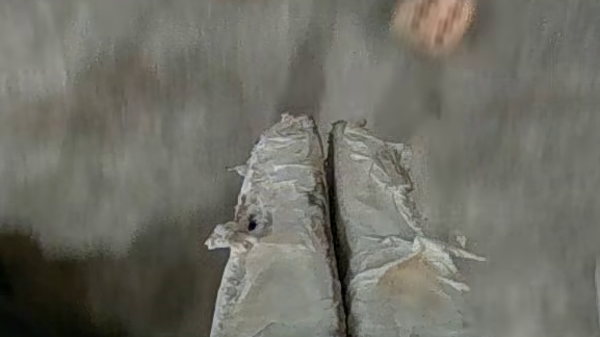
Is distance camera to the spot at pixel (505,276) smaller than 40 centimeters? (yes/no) No
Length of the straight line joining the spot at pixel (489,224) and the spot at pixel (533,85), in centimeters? Best guess: 12.3 centimeters.
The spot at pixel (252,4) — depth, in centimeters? Estimated at 55.6 centimeters.
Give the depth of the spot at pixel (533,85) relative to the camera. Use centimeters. 56.1 centimeters, roughly.
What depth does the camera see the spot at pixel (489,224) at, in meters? It's roughly 0.588 meters from the lens.
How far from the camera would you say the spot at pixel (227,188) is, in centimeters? I'd say 59.1 centimeters.
